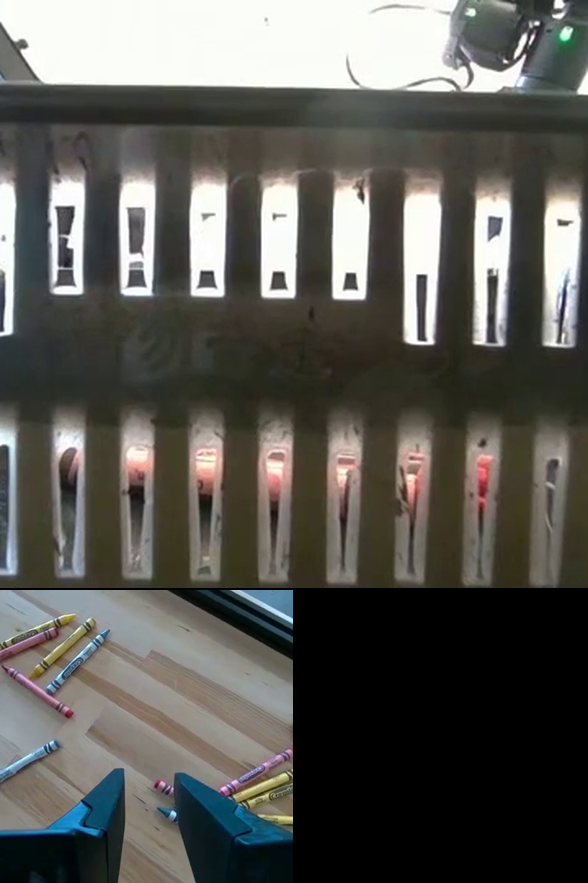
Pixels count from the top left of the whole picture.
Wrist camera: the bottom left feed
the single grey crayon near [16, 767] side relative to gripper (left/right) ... Left.
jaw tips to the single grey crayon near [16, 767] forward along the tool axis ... 0.13 m.
